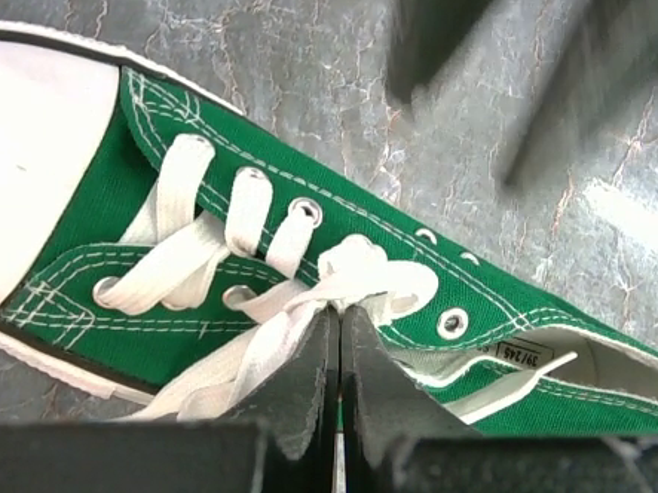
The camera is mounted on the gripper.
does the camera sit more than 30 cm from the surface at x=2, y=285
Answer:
No
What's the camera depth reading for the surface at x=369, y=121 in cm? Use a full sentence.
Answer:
The picture puts the surface at x=369, y=121 at a depth of 22.5 cm.
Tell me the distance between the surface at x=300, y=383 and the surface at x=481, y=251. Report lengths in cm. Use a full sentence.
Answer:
Going straight from the surface at x=300, y=383 to the surface at x=481, y=251 covers 15.9 cm.
